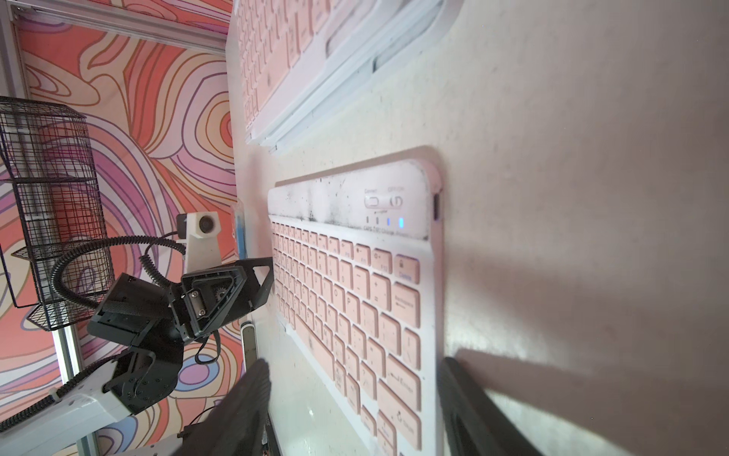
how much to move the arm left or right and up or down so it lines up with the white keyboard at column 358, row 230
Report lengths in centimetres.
0.2 right and 2.4 up
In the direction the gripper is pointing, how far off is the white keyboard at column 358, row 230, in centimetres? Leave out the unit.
6.3
